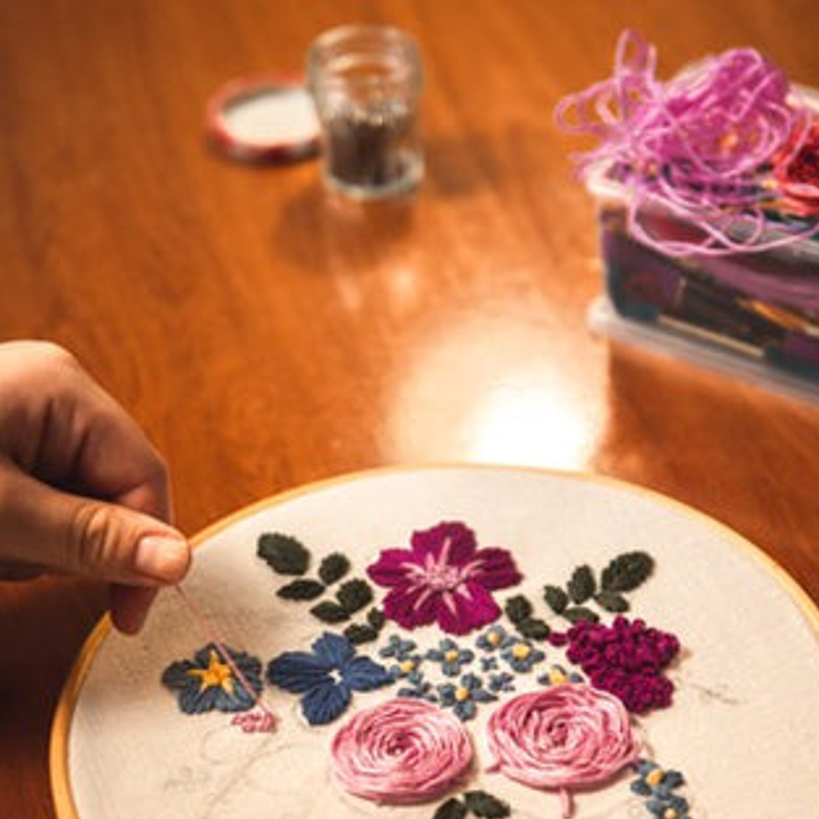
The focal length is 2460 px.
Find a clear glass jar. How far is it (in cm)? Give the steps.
Pixel: (367, 108)
Edges: (357, 27), (378, 197)
Span in pixels = sqrt((378 - 357)^2 + (197 - 27)^2) = 171 px
Real span: about 6.3 cm
Distance = focal length * real span / span in pixels = 2460 * 6.3 / 171 = 90.6 cm
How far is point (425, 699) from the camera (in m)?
0.683
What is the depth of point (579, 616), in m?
0.705
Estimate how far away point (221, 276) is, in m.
0.870
